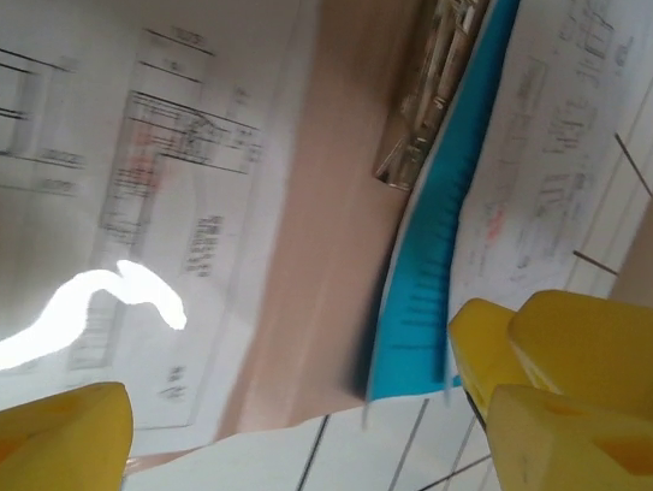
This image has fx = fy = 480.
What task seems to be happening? Possibly handling papers or a clipboard
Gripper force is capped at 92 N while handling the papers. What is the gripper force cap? The gripper force is capped at 92 N.
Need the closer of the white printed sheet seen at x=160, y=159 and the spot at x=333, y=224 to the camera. The white printed sheet seen at x=160, y=159
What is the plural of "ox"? Oxen
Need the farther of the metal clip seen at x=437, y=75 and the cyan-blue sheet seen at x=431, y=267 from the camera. The cyan-blue sheet
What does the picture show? A close view of printed papers, a tan board with a metal clip and a blue sheet, with yellow gripper fingers at the bottom.
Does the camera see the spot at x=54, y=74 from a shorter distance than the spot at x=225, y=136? Yes
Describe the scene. Printed white papers, one with a line drawing, lie around a tan board with a shiny metal clip and a cyan-blue sheet. They rest over a white surface with dark lines, like tiles. Yellow gripper fingers reach in from the lower corners.
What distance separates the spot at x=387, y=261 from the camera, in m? 0.210 m
